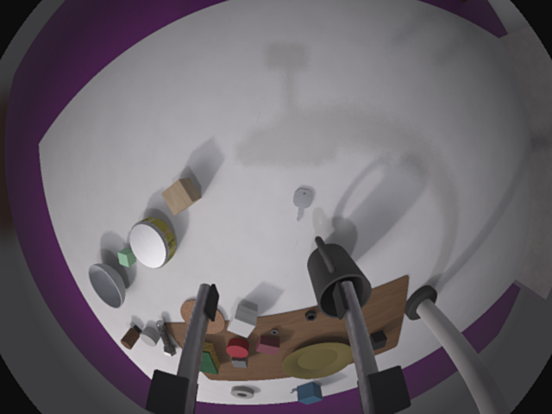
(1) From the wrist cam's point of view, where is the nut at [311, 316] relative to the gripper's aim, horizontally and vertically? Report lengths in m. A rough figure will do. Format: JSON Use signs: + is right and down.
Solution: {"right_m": 0.07, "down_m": 0.23}
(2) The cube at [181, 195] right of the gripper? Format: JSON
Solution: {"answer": false}
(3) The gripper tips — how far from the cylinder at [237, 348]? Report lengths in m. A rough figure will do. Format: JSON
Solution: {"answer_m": 0.32}
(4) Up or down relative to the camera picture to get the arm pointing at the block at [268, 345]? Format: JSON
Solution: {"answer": "down"}
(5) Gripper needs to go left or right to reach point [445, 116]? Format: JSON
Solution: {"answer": "right"}
